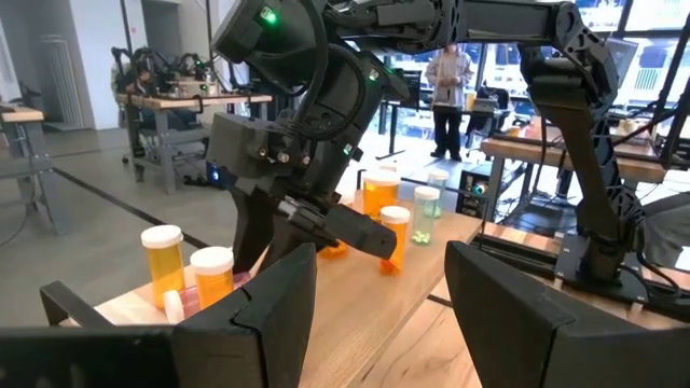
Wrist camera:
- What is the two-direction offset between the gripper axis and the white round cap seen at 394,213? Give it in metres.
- Move the gripper 0.030 meters to the right and 0.066 meters down.
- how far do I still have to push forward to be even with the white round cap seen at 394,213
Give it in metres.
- I'd say 0.195 meters.
